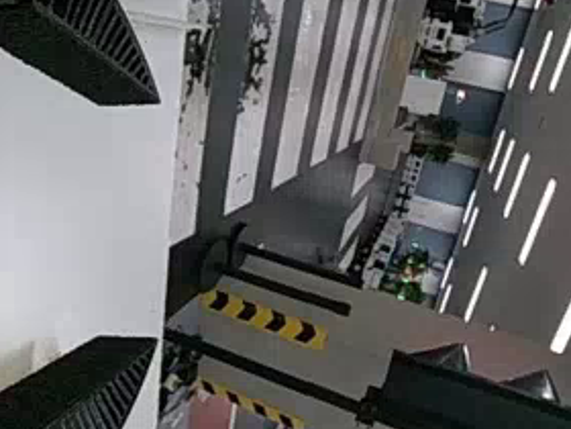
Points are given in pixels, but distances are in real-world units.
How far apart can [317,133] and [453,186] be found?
474.96 inches

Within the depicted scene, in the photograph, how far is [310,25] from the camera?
3.170 m

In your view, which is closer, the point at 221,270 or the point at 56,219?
the point at 56,219

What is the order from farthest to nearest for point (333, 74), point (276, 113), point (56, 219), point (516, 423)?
1. point (333, 74)
2. point (276, 113)
3. point (516, 423)
4. point (56, 219)

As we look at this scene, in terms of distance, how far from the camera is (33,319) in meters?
0.509

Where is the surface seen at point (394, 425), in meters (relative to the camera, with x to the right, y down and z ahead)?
(0.411, 0.794, 1.619)

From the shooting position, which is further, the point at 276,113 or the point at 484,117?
the point at 484,117

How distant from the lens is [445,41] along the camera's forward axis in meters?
8.256

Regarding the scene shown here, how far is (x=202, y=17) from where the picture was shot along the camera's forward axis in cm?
194.2

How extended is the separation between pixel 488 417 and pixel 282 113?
7.503 ft

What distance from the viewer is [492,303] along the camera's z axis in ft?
23.242

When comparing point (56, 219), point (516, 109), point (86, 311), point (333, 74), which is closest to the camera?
point (56, 219)

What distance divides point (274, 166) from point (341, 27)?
151.2 centimetres

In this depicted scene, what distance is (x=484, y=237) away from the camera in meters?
9.596

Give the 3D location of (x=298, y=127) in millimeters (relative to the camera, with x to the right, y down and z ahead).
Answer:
(114, -695, 3563)

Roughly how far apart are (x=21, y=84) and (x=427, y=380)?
165.7 cm

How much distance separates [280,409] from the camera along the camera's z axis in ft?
9.074

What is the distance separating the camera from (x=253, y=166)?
115.69 inches

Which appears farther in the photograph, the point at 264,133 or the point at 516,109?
the point at 516,109

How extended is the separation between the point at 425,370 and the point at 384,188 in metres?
10.174

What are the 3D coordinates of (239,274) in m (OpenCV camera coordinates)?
(-0.263, 0.354, 2.622)

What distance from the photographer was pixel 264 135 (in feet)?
9.708

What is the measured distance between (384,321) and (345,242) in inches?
192.77
